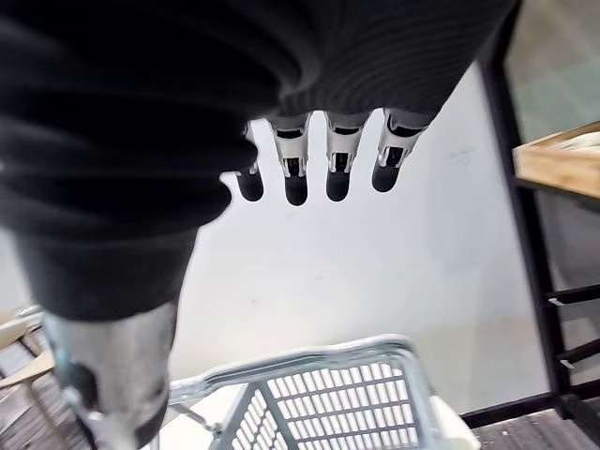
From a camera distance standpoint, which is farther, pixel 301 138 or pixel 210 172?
pixel 301 138

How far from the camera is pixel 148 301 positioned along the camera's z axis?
0.064 meters

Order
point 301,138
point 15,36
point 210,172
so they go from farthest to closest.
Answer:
point 301,138
point 210,172
point 15,36

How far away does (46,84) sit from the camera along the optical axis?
40mm

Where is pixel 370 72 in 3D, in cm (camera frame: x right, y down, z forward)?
(1.9, -4.0, 6.8)

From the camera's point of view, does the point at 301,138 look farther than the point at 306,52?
Yes

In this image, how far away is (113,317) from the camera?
62mm

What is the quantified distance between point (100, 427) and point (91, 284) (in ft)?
0.151

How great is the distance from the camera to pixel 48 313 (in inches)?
2.38

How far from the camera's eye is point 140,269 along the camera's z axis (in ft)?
0.192

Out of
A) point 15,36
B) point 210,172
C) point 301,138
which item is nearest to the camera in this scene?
point 15,36

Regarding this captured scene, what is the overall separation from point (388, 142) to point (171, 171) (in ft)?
0.381

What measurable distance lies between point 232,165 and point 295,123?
8.0cm

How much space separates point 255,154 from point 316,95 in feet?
0.086

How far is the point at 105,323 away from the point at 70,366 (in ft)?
0.056

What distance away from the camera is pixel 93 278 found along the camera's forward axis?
0.056 m

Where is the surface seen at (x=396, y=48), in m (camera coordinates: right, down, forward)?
(0.023, -0.041, 0.062)

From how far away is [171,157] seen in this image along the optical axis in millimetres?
50

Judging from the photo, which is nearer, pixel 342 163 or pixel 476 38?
pixel 476 38

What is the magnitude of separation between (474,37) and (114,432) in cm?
13.3

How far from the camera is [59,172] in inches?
1.80

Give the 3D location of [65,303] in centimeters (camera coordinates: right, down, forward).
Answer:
(-4.7, 1.4, 5.8)

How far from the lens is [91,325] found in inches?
2.41
